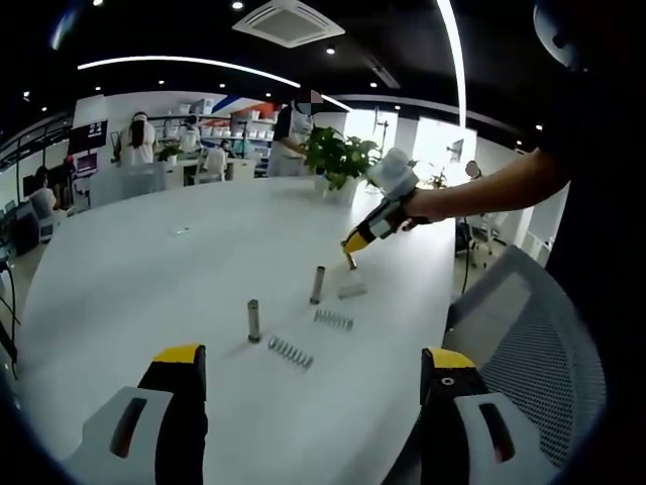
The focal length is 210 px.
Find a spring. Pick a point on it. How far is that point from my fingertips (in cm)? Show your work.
Where the fingertips would meet: pixel (325, 351), depth ≈ 11.6 cm
Spring: pixel (337, 320), depth ≈ 27.9 cm
Forward = object depth - fingertip depth = 27.9 - 11.6 = 16.3 cm
Right of the fingertips ≈ 2.1 cm
Down from the fingertips ≈ 3.5 cm
Total distance = √(forward² + right² + down²) = √(16.3² + 2.1² + 3.5²) = 16.8 cm
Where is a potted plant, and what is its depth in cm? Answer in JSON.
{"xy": [337, 159], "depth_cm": 80.6}
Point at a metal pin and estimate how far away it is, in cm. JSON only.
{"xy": [315, 298], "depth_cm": 30.6}
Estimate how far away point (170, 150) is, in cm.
239.7
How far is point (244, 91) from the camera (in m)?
3.963
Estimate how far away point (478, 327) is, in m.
0.252
